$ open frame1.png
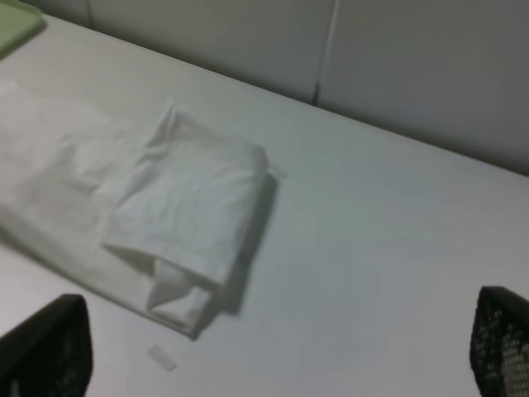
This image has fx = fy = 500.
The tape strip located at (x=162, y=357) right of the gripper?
nope
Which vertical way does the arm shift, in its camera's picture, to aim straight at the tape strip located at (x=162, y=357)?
down
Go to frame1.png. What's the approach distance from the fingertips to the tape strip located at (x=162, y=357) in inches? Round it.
9 in
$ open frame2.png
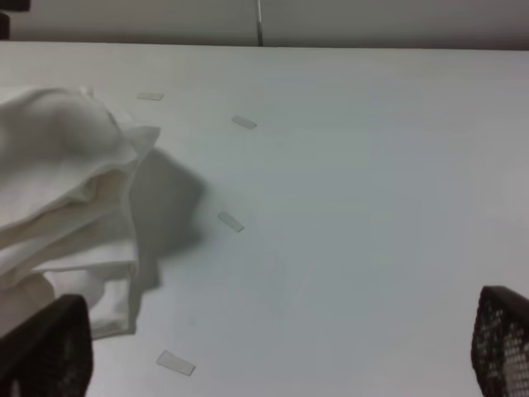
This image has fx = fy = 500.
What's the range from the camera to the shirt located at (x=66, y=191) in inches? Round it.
13 in
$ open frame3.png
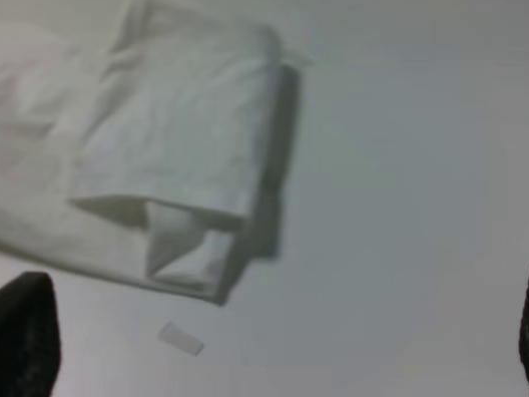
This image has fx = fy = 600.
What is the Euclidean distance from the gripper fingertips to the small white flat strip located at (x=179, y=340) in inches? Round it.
10 in
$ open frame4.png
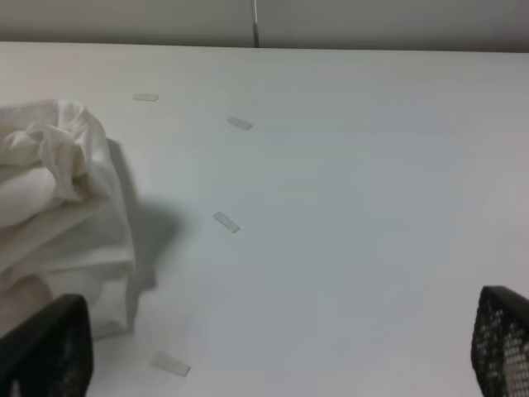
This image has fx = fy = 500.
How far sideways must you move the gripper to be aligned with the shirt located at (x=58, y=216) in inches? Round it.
5 in to the left
